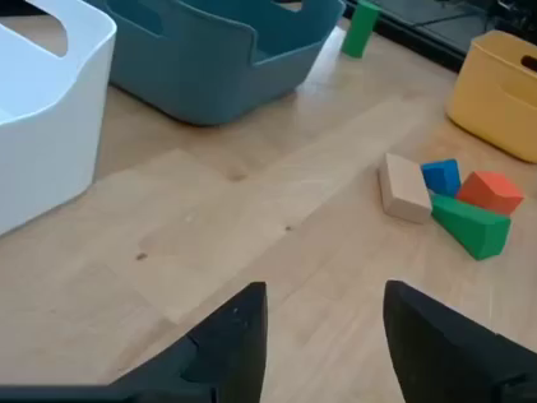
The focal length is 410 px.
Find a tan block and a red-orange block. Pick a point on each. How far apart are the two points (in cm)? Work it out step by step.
Tan block: pixel (406, 199), depth ≈ 27.3 cm
Red-orange block: pixel (489, 191), depth ≈ 29.0 cm
Offset in the image plane ≈ 6.4 cm
Depth offset = 29.0 - 27.3 = 1.7 cm
Straight-line distance = √(offset in the image plane² + depth offset²) = √(6.4² + 1.7²) = 6.6 cm
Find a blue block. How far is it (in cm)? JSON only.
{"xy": [440, 172], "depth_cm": 31.7}
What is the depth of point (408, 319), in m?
0.09
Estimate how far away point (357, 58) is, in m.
0.53
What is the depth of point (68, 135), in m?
0.17
